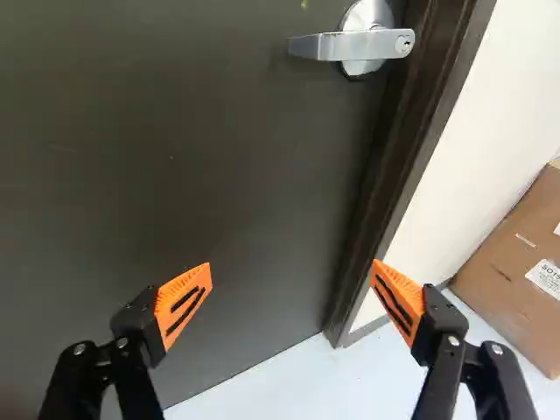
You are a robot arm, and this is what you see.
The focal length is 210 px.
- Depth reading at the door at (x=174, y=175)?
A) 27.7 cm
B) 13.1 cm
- A
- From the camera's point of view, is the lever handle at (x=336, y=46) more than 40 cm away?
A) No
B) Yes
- A
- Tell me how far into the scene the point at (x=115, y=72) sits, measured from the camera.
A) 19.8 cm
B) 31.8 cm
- A
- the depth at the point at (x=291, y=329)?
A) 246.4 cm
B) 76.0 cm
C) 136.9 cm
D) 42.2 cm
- B
